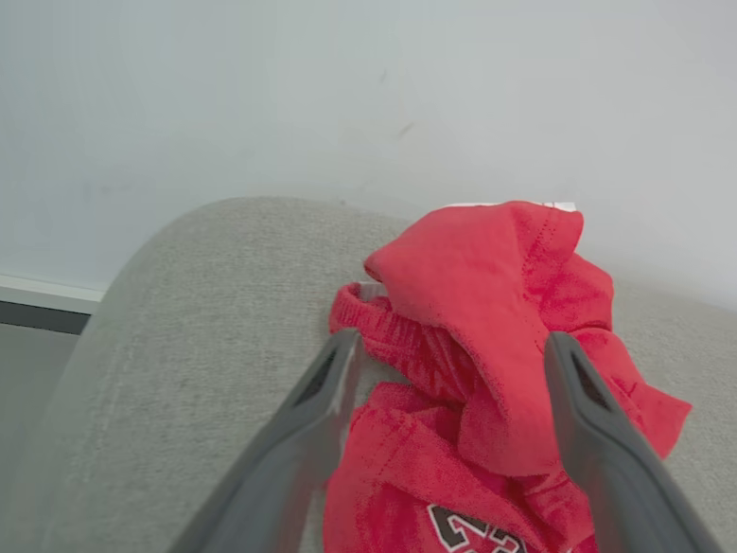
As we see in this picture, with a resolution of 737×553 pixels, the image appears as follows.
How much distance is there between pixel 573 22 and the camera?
342 mm

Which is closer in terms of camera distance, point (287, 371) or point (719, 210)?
point (287, 371)

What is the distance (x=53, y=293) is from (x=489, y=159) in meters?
0.46

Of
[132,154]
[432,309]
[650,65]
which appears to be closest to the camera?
[432,309]

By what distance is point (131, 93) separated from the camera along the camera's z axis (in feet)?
1.30

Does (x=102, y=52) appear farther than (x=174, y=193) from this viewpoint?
No

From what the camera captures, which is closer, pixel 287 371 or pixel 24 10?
pixel 287 371

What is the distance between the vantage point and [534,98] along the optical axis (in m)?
0.38

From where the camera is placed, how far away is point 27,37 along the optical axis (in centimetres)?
37.1

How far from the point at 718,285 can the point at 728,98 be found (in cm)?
24.9

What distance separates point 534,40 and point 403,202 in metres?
0.18

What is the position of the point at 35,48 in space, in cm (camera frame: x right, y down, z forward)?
(-23.6, -16.2, 37.6)

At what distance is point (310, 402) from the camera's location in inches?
3.36

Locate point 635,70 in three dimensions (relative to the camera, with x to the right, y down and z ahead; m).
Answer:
(0.219, -0.174, 0.360)

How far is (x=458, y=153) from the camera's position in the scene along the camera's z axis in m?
0.42

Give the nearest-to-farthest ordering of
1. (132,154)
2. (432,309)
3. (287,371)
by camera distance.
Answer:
1. (432,309)
2. (287,371)
3. (132,154)

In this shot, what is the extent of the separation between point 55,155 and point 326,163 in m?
0.22

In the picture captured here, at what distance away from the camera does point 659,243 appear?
0.47 meters

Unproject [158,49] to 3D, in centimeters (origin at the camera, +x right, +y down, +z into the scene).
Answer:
(-15.0, -16.3, 37.4)

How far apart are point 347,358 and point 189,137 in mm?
372

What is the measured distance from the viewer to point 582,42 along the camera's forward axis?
1.148 feet

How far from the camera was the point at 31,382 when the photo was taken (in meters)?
0.53

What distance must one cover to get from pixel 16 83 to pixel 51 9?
69 mm
